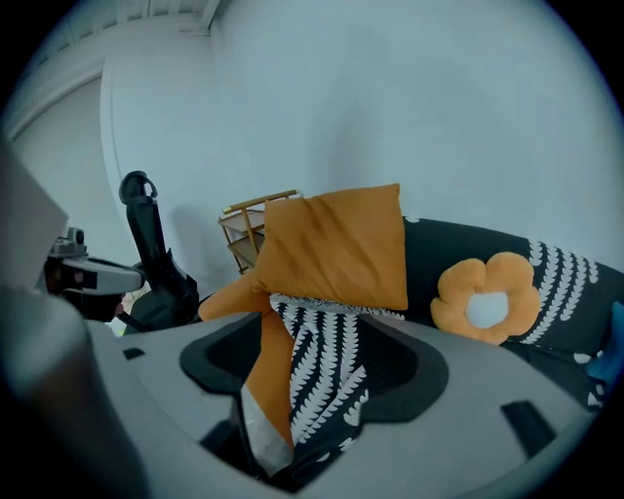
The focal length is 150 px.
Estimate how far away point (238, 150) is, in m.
1.024
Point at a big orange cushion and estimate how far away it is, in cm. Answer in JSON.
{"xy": [336, 247], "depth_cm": 42.7}
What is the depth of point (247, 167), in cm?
104.6
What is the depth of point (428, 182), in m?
0.351
